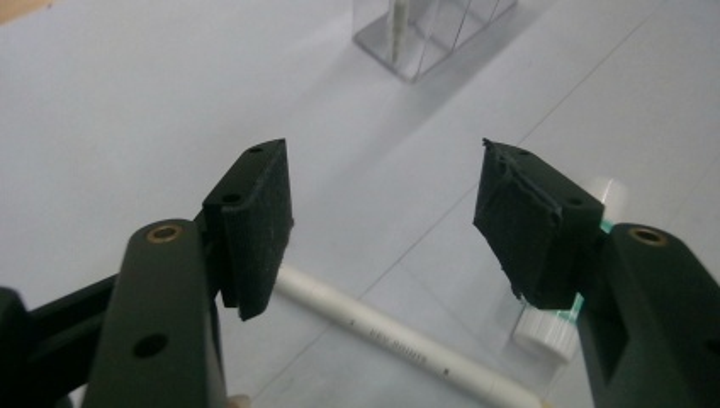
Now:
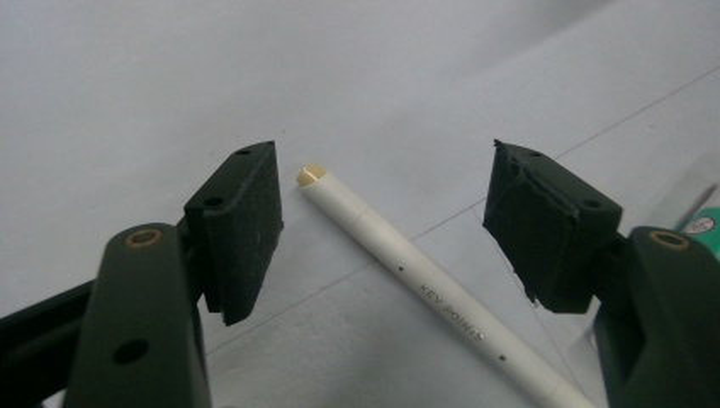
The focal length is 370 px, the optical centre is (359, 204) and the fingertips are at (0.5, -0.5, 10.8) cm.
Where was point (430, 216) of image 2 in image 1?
[369, 276]
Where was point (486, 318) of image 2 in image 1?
[428, 344]
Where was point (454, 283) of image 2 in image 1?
[397, 323]
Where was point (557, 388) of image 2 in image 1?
[494, 384]
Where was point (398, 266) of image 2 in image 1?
[349, 321]
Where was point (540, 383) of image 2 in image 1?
[480, 384]
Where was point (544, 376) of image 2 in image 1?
[482, 377]
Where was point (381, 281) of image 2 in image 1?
[341, 337]
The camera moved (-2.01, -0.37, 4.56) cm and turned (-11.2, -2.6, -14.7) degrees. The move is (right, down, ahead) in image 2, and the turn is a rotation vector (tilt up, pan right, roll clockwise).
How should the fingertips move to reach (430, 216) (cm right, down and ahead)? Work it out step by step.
Same point in image 1: (369, 276)
Lens distortion: small
Without the rotation = (369, 276) rotated by (11.2, 2.6, 14.7) degrees = (376, 206)
Disparity in x = 376 - 430 = -54 px
Pixels from centre = 376 - 359 = 17 px
Depth = (focal length * move right - pixels from centre * move ahead) / disparity = (370 * (-2.01) - 17 * 4.56) / (-54) = (-743.7 - 77.52) / (-54) = -821.22 / (-54) = 15.2 cm
Right of the camera = (x - centre x) * depth / focal length = (430 - 359) * 15.2 / 370 = 2.9 cm
Down from the camera = (y - centre y) * depth / focal length = (216 - 204) * 15.2 / 370 = 0.5 cm
Offset = (right, down, depth) - fingertips = (2.9, 0.5, 15.2) - (0.5, -0.5, 10.8) = (2.4, 1.0, 4.4) cm
Between the fingers? no
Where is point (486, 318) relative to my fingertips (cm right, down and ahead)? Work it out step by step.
Same point in image 1: (428, 344)
Lens distortion: small
Without the rotation = (428, 344) rotated by (11.2, 2.6, 14.7) degrees = (414, 282)
Disparity in x = 414 - 486 = -72 px
Pixels from centre = 414 - 359 = 55 px
Depth = (focal length * move right - pixels from centre * move ahead) / disparity = (370 * (-2.01) - 55 * 4.56) / (-72) = (-743.7 - 250.8) / (-72) = -994.5 / (-72) = 13.8 cm
Right of the camera = (x - centre x) * depth / focal length = (486 - 359) * 13.8 / 370 = 4.7 cm
Down from the camera = (y - centre y) * depth / focal length = (318 - 204) * 13.8 / 370 = 4.3 cm
Offset = (right, down, depth) - fingertips = (4.7, 4.3, 13.8) - (0.5, -0.5, 10.8) = (4.2, 4.8, 3.0) cm
Between the fingers? no
